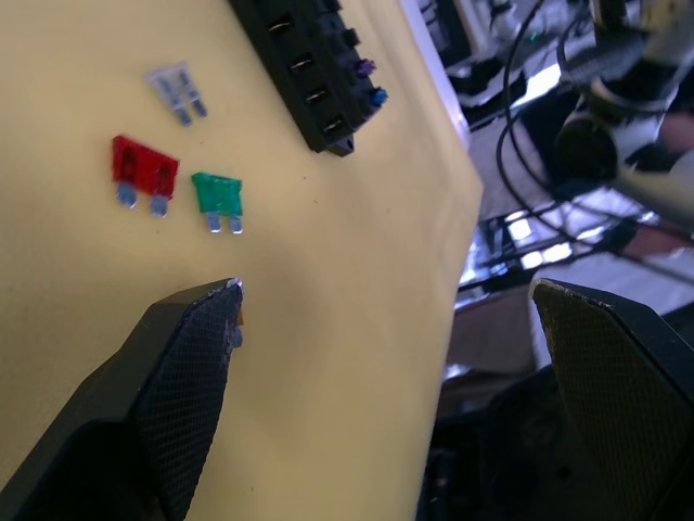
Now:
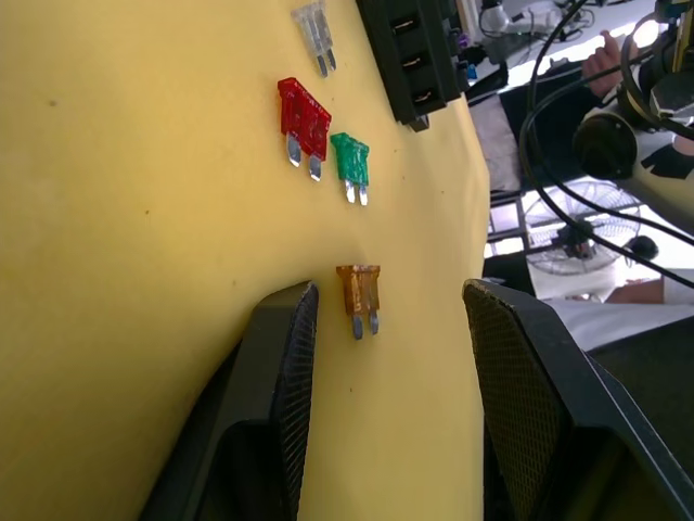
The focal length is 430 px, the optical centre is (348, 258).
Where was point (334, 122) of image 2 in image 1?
[202, 163]
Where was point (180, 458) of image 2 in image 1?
on the gripper
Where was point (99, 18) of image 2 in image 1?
out of view
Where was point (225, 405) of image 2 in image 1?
on the gripper
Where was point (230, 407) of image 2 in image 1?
on the gripper
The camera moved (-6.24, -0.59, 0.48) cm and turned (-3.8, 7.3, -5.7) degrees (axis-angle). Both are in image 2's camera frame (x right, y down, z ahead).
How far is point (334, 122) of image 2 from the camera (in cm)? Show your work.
Match in image 1: (202, 163)
Lens distortion: small
Without the rotation = (202, 163) rotated by (3.8, -7.3, 5.7) degrees = (147, 109)
Parallax in x = 147 - 334 = -187 px
Pixels from centre = 147 - 348 = -201 px
Depth = (focal length × move right - pixels from centre × move ahead) / parallax = (430 × (-6.24) - (-201) × 0.48) / (-187) = (-2683.2 - (-96.48)) / (-187) = -2586.72 / (-187) = 13.8 cm
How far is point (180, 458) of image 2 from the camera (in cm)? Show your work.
Match in image 1: it moves with the camera, so can't triangulate
Depth ≈ 5.8 cm
